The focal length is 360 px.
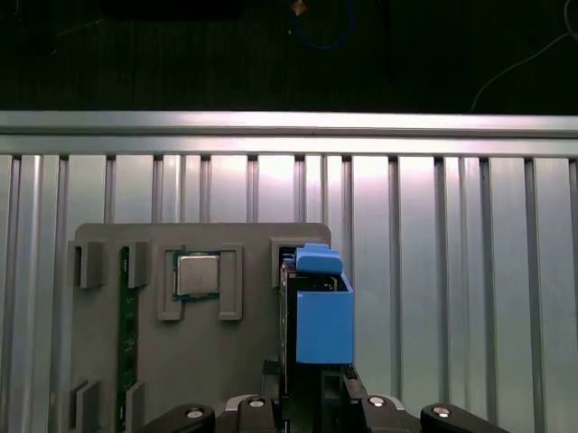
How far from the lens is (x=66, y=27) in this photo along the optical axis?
111.9 cm

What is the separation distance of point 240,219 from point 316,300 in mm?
178

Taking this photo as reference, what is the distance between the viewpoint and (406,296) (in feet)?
0.97

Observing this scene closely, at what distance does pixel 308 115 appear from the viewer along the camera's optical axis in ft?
0.99

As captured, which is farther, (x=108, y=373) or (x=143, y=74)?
(x=143, y=74)

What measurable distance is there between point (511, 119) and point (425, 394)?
24.5 centimetres

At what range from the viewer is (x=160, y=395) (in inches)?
11.04

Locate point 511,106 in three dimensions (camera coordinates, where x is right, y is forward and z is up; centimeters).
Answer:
(70.6, 112.2, 36.1)

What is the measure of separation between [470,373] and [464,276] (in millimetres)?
80

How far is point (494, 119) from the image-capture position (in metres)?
0.31

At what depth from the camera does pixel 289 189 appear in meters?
0.30

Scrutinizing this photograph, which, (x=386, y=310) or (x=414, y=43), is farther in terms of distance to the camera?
(x=414, y=43)

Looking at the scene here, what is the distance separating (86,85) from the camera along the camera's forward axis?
1.11 m

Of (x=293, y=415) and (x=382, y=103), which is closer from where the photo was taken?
(x=293, y=415)

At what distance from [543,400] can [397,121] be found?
0.26 m

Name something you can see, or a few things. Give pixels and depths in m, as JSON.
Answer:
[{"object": "processor chip", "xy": [196, 273], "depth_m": 0.276}]

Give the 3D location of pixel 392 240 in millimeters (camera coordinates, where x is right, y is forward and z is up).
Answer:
(87, 302, -17)

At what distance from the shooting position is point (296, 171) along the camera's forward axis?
302 millimetres
